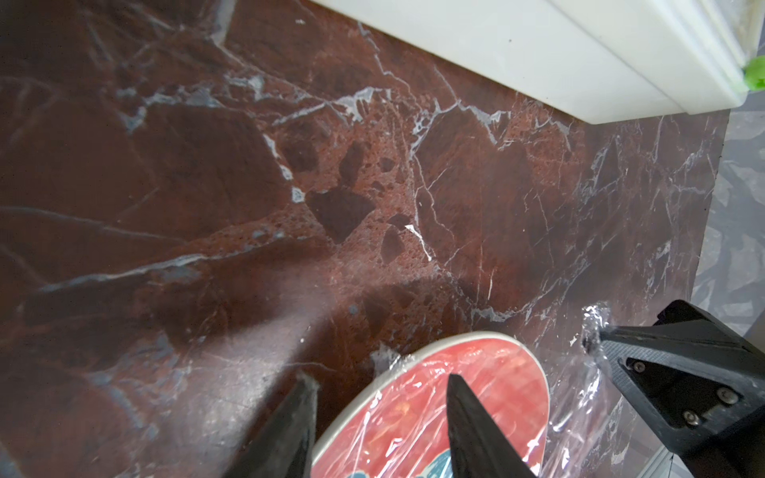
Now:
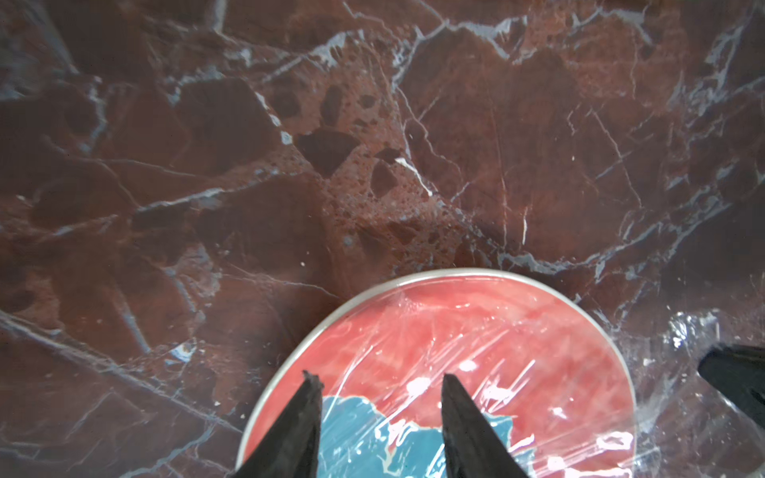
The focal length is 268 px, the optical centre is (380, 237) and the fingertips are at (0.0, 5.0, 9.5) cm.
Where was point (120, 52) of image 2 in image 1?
[26, 26]
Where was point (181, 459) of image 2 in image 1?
out of view
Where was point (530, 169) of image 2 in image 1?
[499, 238]
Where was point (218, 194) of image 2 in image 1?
[196, 262]
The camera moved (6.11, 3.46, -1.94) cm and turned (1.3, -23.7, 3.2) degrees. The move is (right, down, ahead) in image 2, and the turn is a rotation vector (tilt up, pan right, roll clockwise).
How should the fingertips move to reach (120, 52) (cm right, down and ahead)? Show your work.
In image 1: (26, 26)
Lens distortion: small
With the camera's turn undone = (26, 26) rotated by (-1.3, 23.7, -3.2) degrees = (226, 110)
Shift in x = 226 - 120 = 106 px
Pixels from centre = 226 - 380 = -154 px
Depth = (focal length × move right - pixels from centre × move ahead) / shift = (268 × 6.11 - (-154) × (-1.94)) / 106 = (1637.48 - 298.76) / 106 = 1338.72 / 106 = 12.6 cm
Right of the camera ≈ -12.3 cm
Down from the camera ≈ -8.2 cm
From the fingertips = (right, down, depth) - fingertips = (-12.3, -8.2, 12.6) - (0.0, 5.0, 9.5) = (-12.3, -13.2, 3.1) cm
Between the fingers? no
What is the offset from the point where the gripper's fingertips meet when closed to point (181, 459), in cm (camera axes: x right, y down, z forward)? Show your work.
In image 1: out of view, so can't triangulate
Depth ≈ 15.0 cm
Right of the camera ≈ -11.2 cm
Down from the camera ≈ 11.6 cm
From the fingertips = (right, down, depth) - fingertips = (-11.2, 11.6, 15.0) - (0.0, 5.0, 9.5) = (-11.2, 6.6, 5.5) cm
Between the fingers? no
